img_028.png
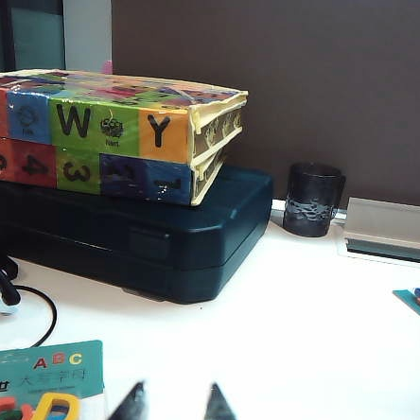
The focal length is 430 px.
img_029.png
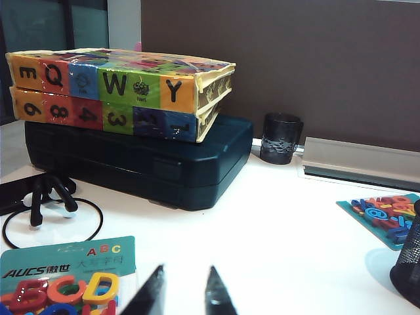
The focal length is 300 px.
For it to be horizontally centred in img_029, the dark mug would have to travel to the left.
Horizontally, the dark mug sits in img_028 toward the right.
